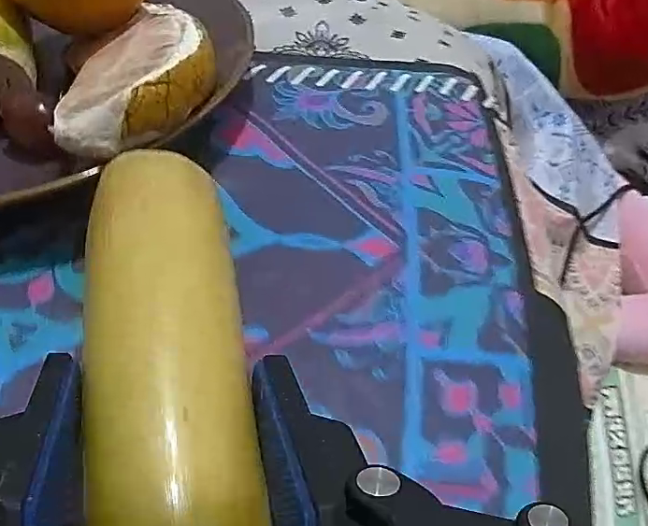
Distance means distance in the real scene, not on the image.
direct distance the point at (48,57)–the point at (173,326) - 16 centimetres.
viewer distance to the point at (477,383) - 14 centimetres.
farther of the point at (400,255) and the point at (99,362) - The point at (400,255).
nearer to lens (the point at (48,57) / the point at (443,363)) - The point at (443,363).
the point at (118,297) depth (from camera) - 11 centimetres.
the point at (173,326) observed depth - 11 centimetres.
